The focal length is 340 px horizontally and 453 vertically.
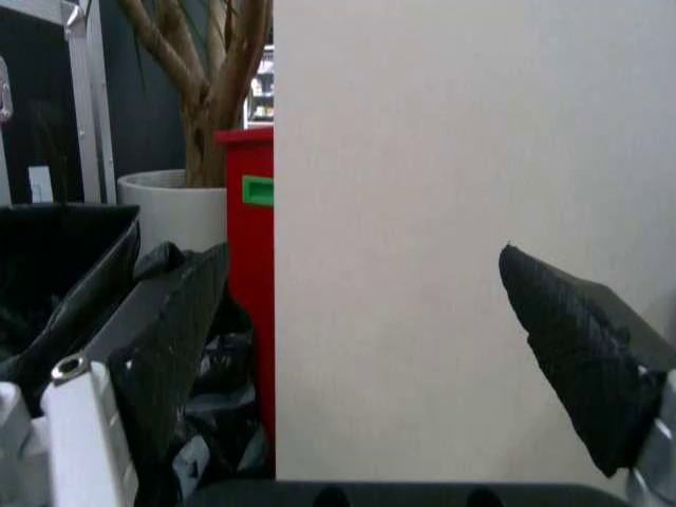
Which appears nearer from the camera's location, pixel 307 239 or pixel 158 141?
pixel 307 239

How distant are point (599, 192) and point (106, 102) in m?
1.092

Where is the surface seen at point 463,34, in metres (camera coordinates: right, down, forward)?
(0.143, -0.188, 0.383)

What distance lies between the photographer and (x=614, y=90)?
1.159ft

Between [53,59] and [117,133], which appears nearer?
[53,59]

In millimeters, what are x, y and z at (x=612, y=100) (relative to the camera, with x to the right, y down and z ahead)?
(289, -122, 355)

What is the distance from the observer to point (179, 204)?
71.4cm

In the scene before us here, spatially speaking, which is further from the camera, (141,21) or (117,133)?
(117,133)

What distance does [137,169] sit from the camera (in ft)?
3.223

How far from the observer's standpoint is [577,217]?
380mm

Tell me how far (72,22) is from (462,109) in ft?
2.251

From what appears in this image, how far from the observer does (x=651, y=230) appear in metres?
0.363

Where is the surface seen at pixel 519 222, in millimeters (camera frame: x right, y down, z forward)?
(214, -30, 398)

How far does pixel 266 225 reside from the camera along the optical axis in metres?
0.640

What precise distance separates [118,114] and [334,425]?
0.881 meters

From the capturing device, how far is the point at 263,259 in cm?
65.1

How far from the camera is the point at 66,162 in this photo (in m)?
0.631

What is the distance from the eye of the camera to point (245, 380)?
630mm

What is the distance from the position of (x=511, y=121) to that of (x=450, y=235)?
116mm

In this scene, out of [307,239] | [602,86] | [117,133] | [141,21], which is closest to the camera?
[602,86]

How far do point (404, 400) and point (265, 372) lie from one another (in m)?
0.319

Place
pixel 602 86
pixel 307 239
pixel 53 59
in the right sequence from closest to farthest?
pixel 602 86 → pixel 307 239 → pixel 53 59

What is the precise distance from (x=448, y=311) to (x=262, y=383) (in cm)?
40.7
